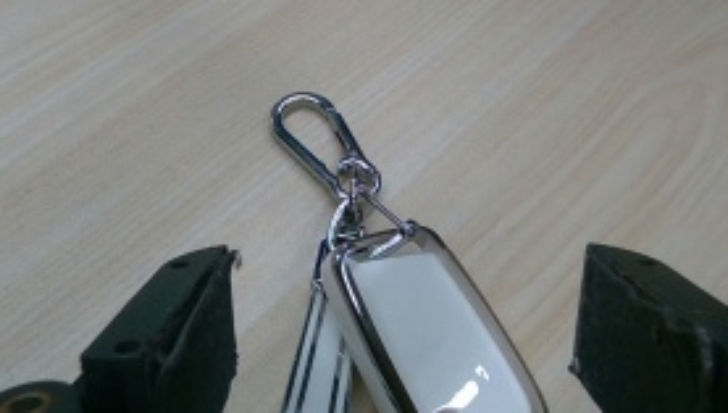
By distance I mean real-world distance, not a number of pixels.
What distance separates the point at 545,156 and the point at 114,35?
0.152 metres

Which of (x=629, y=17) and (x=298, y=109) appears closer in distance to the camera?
(x=298, y=109)

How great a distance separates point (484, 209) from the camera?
0.601ft

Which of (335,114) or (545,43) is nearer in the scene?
(335,114)

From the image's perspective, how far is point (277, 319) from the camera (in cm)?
15.9

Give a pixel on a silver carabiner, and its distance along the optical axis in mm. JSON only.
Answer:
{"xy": [314, 135], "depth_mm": 188}

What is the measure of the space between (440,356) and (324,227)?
5.4cm

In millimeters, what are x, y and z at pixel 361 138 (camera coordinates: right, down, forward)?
(-1, -22, 190)

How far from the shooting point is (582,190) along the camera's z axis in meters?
0.191

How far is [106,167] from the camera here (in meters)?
0.173

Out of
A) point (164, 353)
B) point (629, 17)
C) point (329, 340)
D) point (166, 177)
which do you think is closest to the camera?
point (164, 353)

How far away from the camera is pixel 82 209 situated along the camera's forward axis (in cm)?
16.6

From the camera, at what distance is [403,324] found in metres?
0.144

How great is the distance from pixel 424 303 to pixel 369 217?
38 mm

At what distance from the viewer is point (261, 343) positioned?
155 mm

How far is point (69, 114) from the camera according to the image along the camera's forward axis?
180 mm

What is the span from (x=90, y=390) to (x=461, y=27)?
0.188 metres

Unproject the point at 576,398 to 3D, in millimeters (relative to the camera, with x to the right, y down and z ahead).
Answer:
(61, 55, 159)

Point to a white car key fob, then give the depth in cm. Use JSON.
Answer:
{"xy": [442, 361], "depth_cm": 14.3}
